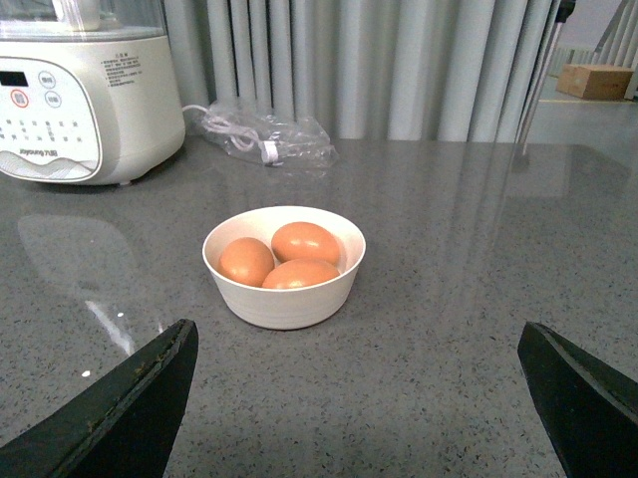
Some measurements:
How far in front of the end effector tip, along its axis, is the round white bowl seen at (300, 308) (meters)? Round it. 0.13 m
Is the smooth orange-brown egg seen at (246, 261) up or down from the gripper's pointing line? down
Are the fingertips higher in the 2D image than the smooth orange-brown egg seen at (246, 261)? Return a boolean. false
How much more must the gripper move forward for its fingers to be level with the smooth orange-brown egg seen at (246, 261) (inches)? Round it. 6 in
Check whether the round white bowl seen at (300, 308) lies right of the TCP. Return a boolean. false
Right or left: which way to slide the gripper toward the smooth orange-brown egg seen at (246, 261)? left
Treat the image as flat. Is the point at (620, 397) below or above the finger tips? below
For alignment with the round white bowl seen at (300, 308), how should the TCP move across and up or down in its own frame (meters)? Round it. 0.02 m to the left; 0.10 m down
